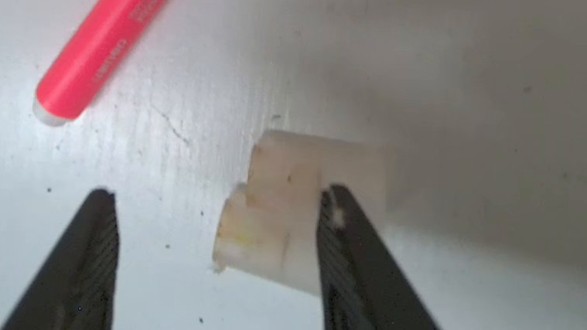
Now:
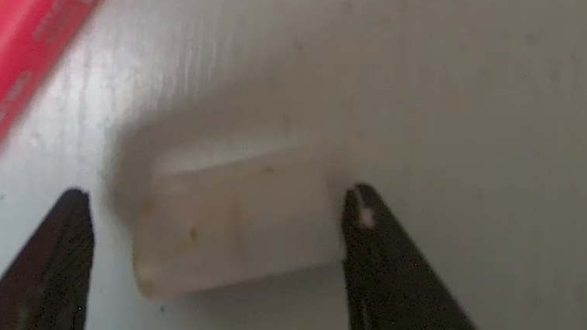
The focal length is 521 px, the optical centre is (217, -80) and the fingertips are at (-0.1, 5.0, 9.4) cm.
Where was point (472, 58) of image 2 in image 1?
[412, 44]
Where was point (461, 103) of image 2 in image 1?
[405, 75]
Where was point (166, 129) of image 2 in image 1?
[209, 86]
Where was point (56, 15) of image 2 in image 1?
[144, 4]
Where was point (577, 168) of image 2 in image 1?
[482, 120]
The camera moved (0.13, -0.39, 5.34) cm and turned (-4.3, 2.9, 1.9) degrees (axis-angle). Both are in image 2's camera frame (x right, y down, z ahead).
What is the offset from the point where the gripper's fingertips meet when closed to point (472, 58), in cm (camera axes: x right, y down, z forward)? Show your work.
Same point in image 1: (412, 44)
Lens distortion: small
With the camera's turn undone = (412, 44) rotated by (4.3, -2.9, -1.9) degrees = (383, -4)
Disparity in x = 383 - 472 = -89 px
Pixels from centre = 383 - 217 = 166 px
Depth = (focal length * move right - pixels from centre * move ahead) / disparity = (521 * 0.13 - 166 * 5.34) / (-89) = (67.73 - 886.44) / (-89) = -818.71 / (-89) = 9.2 cm
Right of the camera = (x - centre x) * depth / focal length = (472 - 217) * 9.2 / 521 = 4.5 cm
Down from the camera = (y - centre y) * depth / focal length = (58 - (-80)) * 9.2 / 521 = 2.4 cm
Offset = (right, down, depth) - fingertips = (4.5, 2.4, 9.2) - (-0.1, 5.0, 9.4) = (4.6, -2.6, -0.2) cm
Between the fingers? no
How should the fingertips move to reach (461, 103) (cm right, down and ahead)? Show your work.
Same point in image 1: (405, 75)
Lens distortion: small
With the camera's turn undone = (405, 75) rotated by (4.3, -2.9, -1.9) degrees = (377, 25)
Disparity in x = 377 - 461 = -84 px
Pixels from centre = 377 - 217 = 160 px
Depth = (focal length * move right - pixels from centre * move ahead) / disparity = (521 * 0.13 - 160 * 5.34) / (-84) = (67.73 - 854.4) / (-84) = -786.67 / (-84) = 9.4 cm
Right of the camera ≈ 4.4 cm
Down from the camera ≈ 3.1 cm
Offset = (right, down, depth) - fingertips = (4.4, 3.1, 9.4) - (-0.1, 5.0, 9.4) = (4.5, -1.9, 0.0) cm
Between the fingers? no
